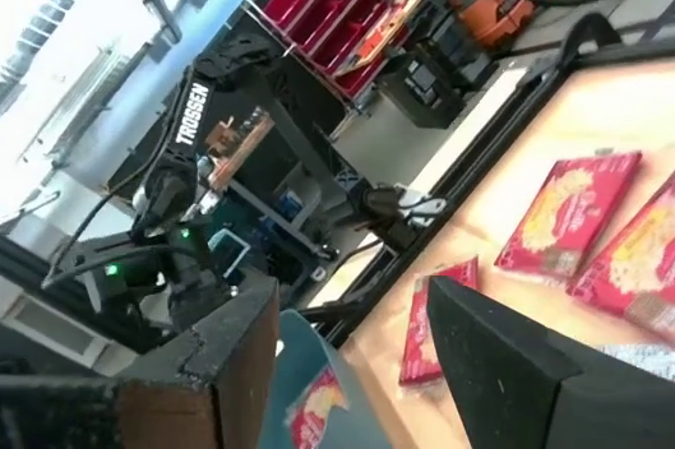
Side of the teal basket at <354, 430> with respect to the end effector: left or right? right
Side of the red popcorn bag at <648, 281> with respect to the end effector: left or right? right
Would the hand remain short of the red popcorn bag at <648, 281> following a 10 centimeters forward move along its axis? Yes or no? Yes
up/down in my cam frame to face the teal basket down
